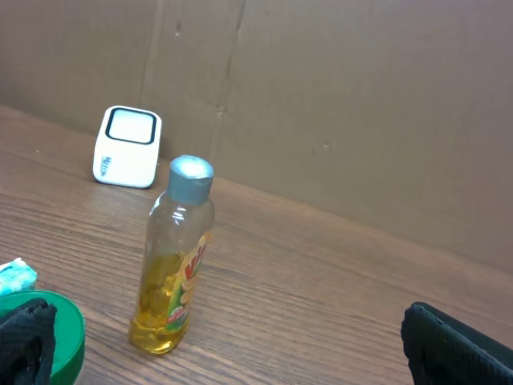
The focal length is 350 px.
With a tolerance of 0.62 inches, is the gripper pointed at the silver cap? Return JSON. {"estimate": false}
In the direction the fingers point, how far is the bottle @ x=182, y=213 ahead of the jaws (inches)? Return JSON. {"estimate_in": 5.5}
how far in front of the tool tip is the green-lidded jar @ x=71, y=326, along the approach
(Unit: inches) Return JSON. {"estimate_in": 2.8}
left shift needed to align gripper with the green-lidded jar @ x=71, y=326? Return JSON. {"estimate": true}
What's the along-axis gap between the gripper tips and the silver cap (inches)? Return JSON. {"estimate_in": 5.8}
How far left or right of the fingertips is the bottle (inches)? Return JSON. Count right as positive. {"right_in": -1.5}
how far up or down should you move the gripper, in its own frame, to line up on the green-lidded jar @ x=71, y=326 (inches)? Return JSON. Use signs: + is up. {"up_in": -3.1}
